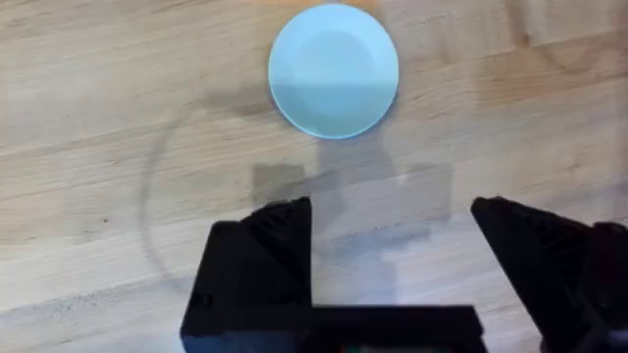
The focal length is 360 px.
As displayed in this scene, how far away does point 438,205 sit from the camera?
0.344 metres

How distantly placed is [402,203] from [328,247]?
3.27 inches

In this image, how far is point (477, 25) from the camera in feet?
1.060

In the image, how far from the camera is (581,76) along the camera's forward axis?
33.5 cm

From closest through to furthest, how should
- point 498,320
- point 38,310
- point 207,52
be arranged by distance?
point 207,52 < point 38,310 < point 498,320

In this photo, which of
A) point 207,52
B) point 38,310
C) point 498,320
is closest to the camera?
point 207,52

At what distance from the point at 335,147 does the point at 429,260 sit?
0.146m

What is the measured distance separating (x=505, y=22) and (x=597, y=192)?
0.190 meters

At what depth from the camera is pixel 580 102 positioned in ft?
1.111

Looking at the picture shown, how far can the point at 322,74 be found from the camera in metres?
0.316

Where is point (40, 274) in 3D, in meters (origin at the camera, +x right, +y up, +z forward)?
(-0.249, -0.087, 0.329)

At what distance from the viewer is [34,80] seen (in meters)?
0.306

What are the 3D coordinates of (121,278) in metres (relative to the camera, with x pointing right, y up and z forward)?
(-0.178, -0.093, 0.334)

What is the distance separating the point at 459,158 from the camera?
0.339 meters

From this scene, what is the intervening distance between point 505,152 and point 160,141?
32.1cm

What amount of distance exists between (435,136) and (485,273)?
147mm

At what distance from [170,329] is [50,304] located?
11.2 cm

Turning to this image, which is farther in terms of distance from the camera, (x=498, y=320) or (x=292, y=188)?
(x=498, y=320)

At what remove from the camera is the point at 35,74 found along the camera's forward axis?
30.6 cm

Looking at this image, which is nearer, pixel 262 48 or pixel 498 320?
pixel 262 48

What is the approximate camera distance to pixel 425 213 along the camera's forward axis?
0.344 m

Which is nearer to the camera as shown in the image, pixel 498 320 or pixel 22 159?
pixel 22 159

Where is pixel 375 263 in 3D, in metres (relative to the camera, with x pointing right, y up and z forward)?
(0.062, -0.081, 0.348)
